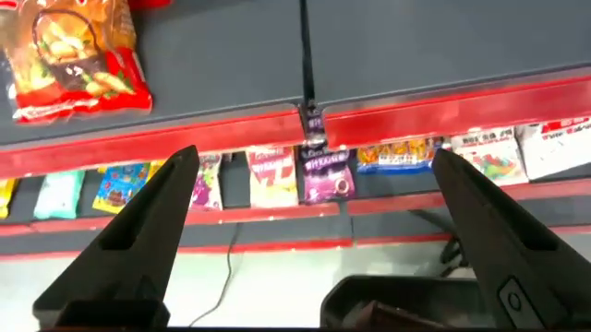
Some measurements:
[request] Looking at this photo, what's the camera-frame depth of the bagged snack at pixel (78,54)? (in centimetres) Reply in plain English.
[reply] The distance between the lens and the bagged snack at pixel (78,54) is 29.2 cm.
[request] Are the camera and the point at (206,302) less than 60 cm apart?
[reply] no
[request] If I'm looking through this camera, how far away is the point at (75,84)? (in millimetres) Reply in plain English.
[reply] The point at (75,84) is at a depth of 309 mm.
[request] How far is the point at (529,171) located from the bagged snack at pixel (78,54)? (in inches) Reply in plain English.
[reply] A straight line from the point at (529,171) to the bagged snack at pixel (78,54) would be 29.0 in long.
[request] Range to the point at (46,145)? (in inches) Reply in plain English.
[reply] Relative to the camera, the point at (46,145) sits at a depth of 13.6 in.
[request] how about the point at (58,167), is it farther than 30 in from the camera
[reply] no
